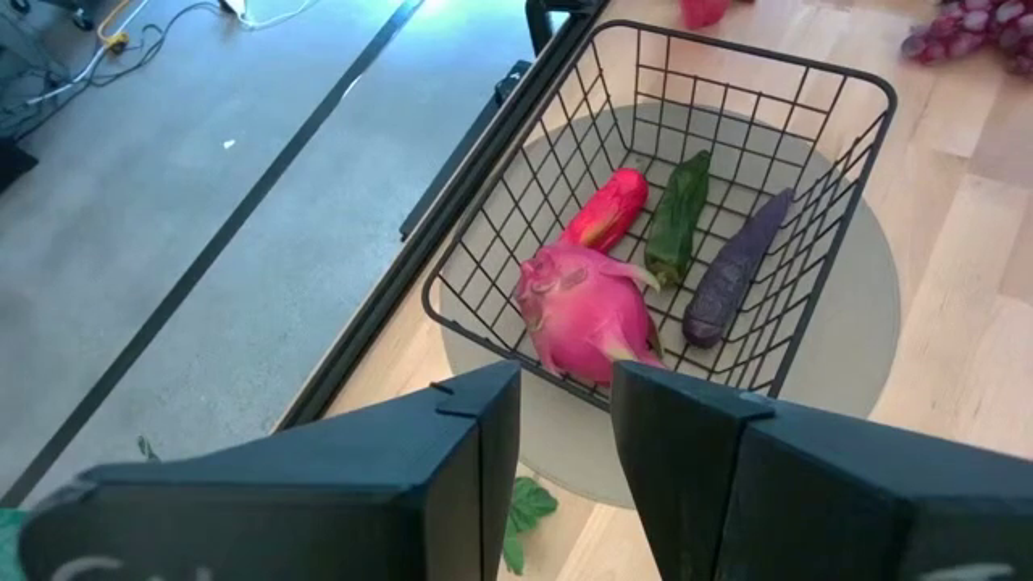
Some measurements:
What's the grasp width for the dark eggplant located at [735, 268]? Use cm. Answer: 3.3 cm.
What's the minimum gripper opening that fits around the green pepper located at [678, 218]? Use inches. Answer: 1.4 in.
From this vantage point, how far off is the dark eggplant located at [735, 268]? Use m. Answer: 0.406 m.
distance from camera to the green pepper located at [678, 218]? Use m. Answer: 0.433 m.
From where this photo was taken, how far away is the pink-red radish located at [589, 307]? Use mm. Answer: 354 mm.
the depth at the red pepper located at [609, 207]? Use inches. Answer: 17.7 in.
